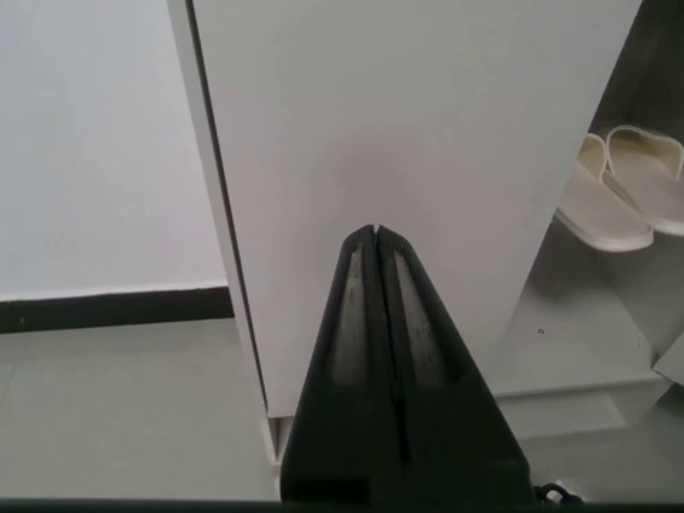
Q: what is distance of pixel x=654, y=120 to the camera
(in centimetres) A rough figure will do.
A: 56
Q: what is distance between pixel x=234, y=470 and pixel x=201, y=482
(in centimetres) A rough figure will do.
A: 4
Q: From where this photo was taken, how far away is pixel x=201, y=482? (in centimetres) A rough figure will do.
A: 60
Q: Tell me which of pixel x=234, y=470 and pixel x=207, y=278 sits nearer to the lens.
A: pixel x=234, y=470
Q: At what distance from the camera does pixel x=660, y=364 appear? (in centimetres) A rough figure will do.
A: 55
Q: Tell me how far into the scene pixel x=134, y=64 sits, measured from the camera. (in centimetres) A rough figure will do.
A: 51
